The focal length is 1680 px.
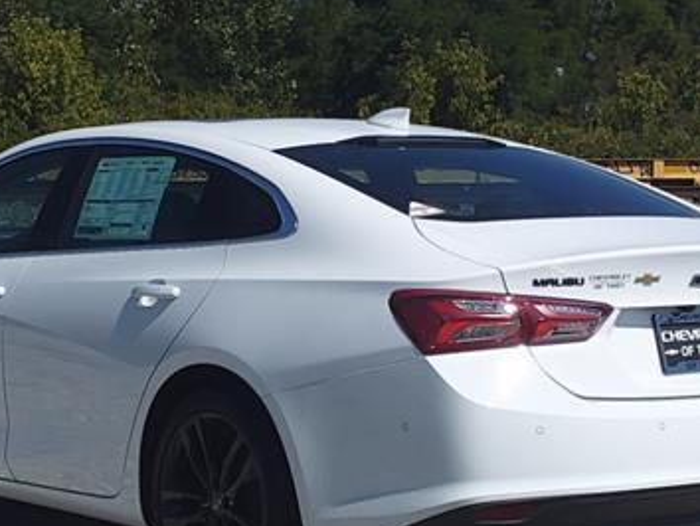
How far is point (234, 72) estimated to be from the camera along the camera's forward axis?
229 feet

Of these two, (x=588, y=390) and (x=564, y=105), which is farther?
(x=564, y=105)

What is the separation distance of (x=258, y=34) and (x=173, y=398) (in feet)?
219

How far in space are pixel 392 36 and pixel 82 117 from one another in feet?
81.8

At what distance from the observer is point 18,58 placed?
45.9m

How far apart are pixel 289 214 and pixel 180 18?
6933 centimetres

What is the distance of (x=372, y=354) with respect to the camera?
183 inches

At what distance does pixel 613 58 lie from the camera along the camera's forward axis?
8023 cm

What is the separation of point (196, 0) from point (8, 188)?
221 feet

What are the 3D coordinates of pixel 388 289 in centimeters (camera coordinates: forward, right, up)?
(469, 11, -7)

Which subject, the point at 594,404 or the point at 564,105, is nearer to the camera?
the point at 594,404

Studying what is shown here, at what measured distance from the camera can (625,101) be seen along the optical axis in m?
54.7

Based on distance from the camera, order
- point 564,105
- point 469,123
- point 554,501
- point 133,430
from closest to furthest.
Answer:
1. point 554,501
2. point 133,430
3. point 469,123
4. point 564,105

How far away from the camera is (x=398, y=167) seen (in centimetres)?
547

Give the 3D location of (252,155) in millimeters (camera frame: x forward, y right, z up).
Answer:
(5489, -320, 352)

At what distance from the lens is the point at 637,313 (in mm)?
4738

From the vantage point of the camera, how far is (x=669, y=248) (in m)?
4.82

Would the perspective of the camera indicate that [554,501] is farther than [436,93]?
No

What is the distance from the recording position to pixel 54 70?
4500cm

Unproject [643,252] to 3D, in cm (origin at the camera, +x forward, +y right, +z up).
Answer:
(475, 83, 3)

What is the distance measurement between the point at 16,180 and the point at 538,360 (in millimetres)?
2641

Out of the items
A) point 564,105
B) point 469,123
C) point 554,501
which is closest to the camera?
point 554,501

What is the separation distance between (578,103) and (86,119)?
32154 mm
